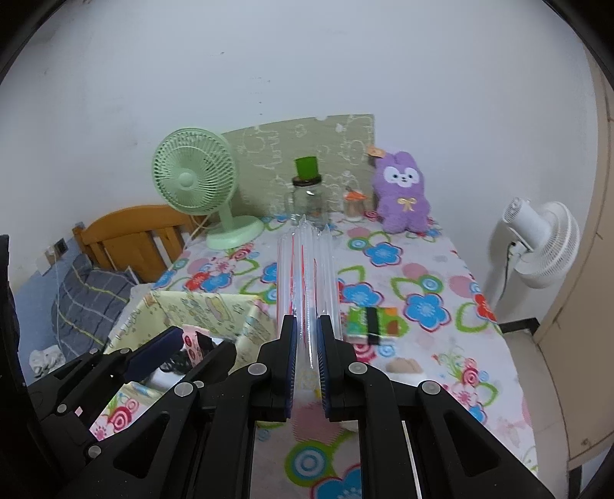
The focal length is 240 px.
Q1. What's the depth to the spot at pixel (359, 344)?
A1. It's about 312 mm away.

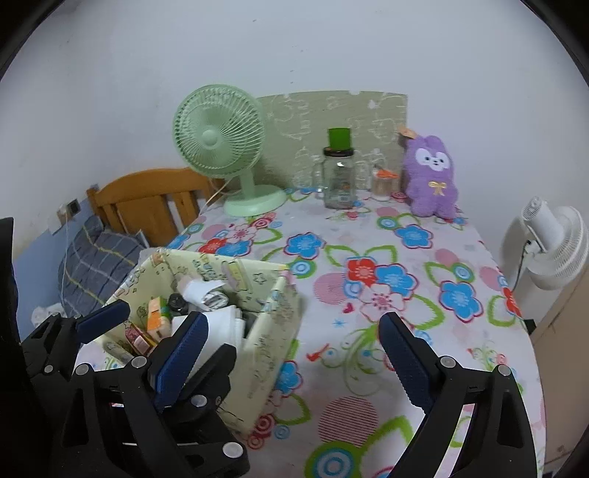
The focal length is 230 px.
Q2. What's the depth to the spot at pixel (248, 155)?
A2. It's about 440 mm away.

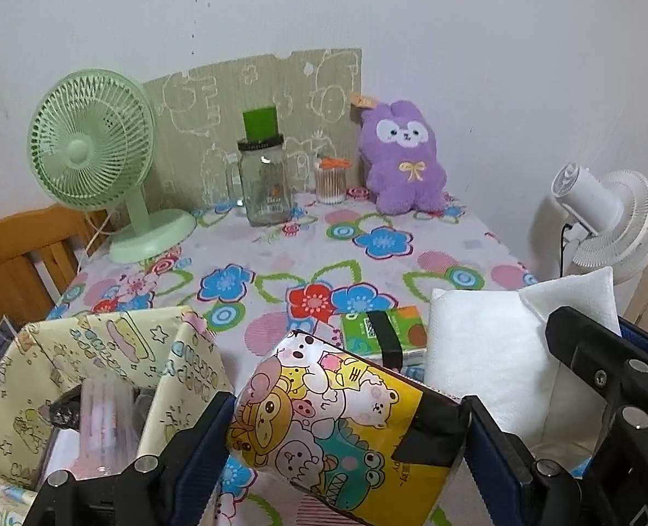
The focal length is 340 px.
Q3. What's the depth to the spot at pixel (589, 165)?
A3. It's about 660 mm away.

